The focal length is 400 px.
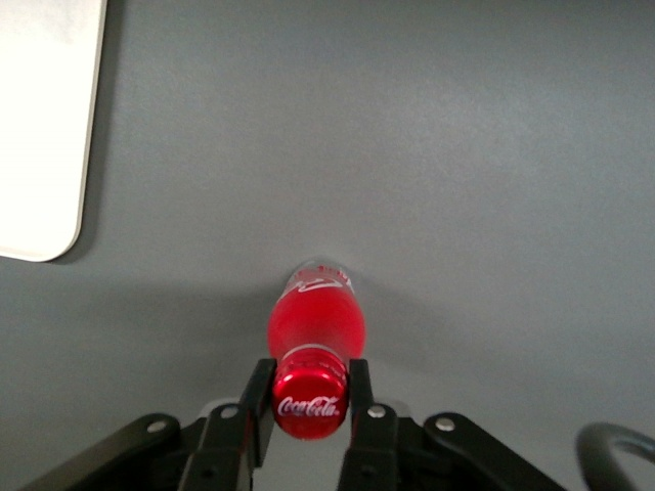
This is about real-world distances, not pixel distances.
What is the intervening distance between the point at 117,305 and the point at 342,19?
284 millimetres

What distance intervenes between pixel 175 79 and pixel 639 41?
35.2cm

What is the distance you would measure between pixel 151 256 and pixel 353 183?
0.553ft

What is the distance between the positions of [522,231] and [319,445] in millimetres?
234

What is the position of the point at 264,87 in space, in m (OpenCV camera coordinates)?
(-0.052, -0.122, 0.301)

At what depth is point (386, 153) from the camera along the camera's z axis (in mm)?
303

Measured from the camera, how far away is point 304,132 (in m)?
0.303

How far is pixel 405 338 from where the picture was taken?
31.2 centimetres

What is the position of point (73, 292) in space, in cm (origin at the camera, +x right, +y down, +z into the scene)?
(-20.7, 3.7, 31.3)

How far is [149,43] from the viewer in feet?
0.985

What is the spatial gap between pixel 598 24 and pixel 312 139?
0.759ft

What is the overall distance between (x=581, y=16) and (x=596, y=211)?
0.482 ft

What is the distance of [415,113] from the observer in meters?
0.301

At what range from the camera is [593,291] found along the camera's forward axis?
0.307m

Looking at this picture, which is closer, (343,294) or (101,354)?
(343,294)

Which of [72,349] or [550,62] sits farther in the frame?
[72,349]

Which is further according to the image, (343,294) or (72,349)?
(72,349)

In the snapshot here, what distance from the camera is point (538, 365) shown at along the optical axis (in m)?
0.312

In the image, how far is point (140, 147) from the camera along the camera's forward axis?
305 mm

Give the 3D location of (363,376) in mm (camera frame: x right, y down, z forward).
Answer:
(11, 44, 133)

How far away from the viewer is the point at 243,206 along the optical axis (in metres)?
0.307
